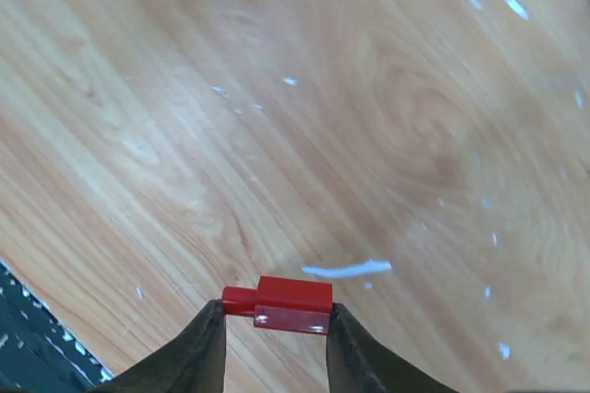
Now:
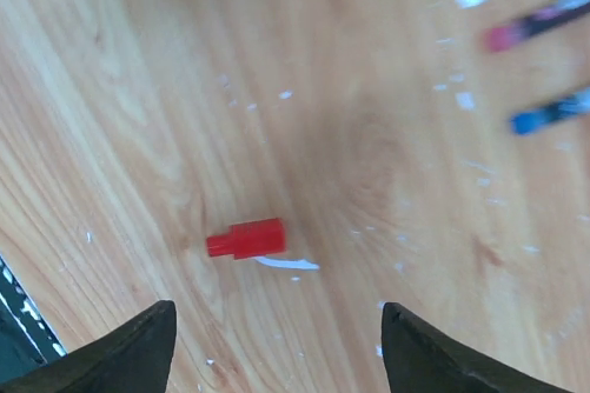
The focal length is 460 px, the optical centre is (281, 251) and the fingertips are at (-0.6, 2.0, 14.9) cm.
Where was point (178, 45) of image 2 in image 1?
[164, 71]
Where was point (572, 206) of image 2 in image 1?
out of view
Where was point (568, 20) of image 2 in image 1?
out of view
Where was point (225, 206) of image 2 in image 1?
[263, 223]
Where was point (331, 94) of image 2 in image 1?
[339, 60]
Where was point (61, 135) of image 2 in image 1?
[86, 198]
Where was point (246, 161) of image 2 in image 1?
[269, 166]
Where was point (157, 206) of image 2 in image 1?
[193, 243]
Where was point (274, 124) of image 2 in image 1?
[288, 116]
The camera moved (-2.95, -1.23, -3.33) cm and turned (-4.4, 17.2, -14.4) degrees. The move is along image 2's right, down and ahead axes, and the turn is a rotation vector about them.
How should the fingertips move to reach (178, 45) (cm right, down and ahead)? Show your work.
Match in image 1: (164, 71)
Lens distortion: small
With the camera's turn undone = (164, 71) rotated by (4.4, -17.2, 14.4) degrees = (58, -42)
Shift in x = 58 - 178 = -120 px
Pixels from centre = 58 - 281 = -223 px
Depth = (focal length × move right - pixels from centre × move ahead) / shift = (460 × (-2.95) - (-223) × (-3.33)) / (-120) = (-1357 - 742.59) / (-120) = -2099.59 / (-120) = 17.5 cm
Right of the camera = (x - centre x) × depth / focal length = (178 - 281) × 17.5 / 460 = -3.9 cm
Down from the camera = (y - centre y) × depth / focal length = (45 - 251) × 17.5 / 460 = -7.8 cm
Offset = (right, down, depth) - fingertips = (-3.9, -7.8, 17.5) - (-0.6, 2.0, 14.9) = (-3.3, -9.8, 2.6) cm
Between the fingers? no
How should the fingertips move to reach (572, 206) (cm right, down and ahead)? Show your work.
Match in image 1: out of view, so can't triangulate
Depth by eye ≈ 22.0 cm
Right of the camera ≈ 14.1 cm
Down from the camera ≈ -2.2 cm
Offset = (right, down, depth) - fingertips = (14.1, -2.2, 22.0) - (-0.6, 2.0, 14.9) = (14.7, -4.2, 7.1) cm
Between the fingers? no
